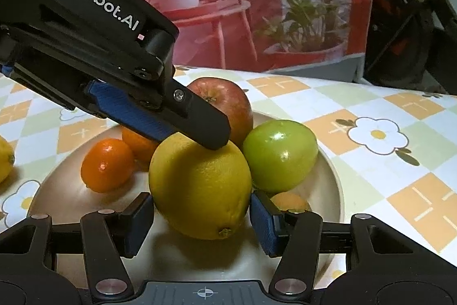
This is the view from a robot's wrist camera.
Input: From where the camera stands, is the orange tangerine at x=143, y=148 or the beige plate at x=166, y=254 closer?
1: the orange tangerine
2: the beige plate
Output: 2
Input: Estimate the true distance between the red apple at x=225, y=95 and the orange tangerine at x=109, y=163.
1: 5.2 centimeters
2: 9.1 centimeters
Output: 2
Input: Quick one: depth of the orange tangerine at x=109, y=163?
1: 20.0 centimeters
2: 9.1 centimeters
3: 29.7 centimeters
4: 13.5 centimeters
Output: 1
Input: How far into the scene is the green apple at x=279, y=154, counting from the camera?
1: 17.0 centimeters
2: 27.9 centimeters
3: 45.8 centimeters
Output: 1
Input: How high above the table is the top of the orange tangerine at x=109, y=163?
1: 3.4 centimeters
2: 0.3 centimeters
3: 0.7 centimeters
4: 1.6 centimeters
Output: 1
